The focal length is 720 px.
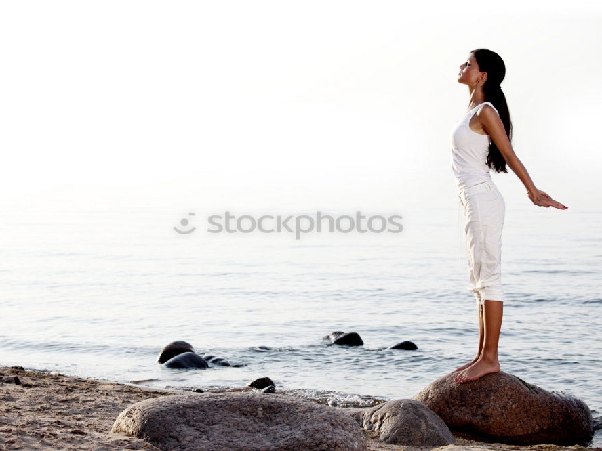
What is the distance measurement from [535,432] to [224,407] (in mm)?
2884

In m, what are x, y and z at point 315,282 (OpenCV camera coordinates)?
(0.34, 1.33, 16.87)

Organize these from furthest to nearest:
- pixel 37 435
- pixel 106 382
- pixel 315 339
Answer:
pixel 315 339 > pixel 106 382 > pixel 37 435

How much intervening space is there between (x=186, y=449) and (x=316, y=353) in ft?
18.1

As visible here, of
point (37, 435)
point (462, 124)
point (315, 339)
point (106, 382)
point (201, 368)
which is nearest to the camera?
point (37, 435)

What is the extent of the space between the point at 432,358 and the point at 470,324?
106 inches

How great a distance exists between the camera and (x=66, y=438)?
4.35 metres

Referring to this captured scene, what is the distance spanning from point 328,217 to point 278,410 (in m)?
30.7

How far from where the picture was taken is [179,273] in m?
18.7

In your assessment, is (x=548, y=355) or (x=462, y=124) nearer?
(x=462, y=124)

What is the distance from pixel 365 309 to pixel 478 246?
8.26m

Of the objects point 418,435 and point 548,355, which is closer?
point 418,435

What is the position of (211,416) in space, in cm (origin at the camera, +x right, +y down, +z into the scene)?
(-57, 121, 451)

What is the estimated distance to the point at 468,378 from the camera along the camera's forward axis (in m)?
5.90

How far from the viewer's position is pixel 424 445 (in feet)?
17.8

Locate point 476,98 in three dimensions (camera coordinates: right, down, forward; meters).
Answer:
(1.31, -0.95, 5.37)

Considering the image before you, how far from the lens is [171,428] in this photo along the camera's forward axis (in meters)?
4.39

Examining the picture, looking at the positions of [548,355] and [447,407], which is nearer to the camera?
[447,407]

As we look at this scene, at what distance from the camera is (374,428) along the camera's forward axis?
5.75m

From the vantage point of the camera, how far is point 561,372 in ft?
28.3

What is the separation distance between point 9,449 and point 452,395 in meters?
3.59

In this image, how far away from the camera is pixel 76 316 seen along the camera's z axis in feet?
40.9

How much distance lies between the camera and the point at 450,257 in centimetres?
2116
